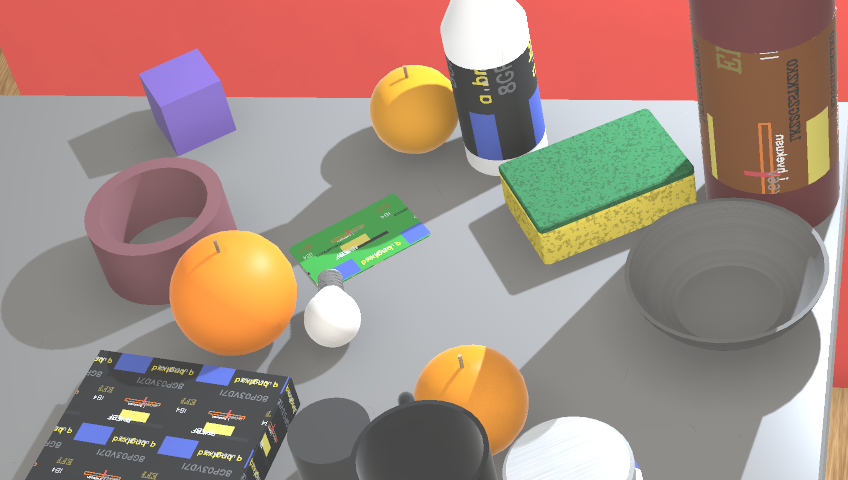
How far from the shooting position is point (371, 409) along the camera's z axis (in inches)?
44.52

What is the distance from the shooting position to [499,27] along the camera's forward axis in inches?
46.65

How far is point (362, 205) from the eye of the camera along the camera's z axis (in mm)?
1269

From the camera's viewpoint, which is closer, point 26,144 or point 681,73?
point 26,144

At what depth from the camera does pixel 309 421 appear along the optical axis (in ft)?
3.529

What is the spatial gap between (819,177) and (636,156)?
123 mm

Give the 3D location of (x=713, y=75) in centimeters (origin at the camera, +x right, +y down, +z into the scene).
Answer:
(17.7, -10.1, 110.3)

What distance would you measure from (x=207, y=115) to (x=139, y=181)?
0.309 feet

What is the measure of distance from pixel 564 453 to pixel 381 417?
124mm

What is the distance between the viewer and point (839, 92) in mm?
1679

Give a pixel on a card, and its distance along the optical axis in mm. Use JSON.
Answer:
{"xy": [361, 239], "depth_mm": 1243}

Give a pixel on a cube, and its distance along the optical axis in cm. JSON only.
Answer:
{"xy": [187, 102], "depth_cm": 131.9}

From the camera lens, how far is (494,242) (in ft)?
3.999

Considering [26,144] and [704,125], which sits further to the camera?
[26,144]

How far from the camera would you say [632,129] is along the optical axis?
4.010 ft

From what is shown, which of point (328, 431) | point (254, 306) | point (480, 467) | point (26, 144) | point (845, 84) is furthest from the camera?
point (845, 84)

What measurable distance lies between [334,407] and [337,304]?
94 mm

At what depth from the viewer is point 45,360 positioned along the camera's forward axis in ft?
3.979

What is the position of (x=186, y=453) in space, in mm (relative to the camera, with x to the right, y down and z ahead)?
(-144, 130, 1096)
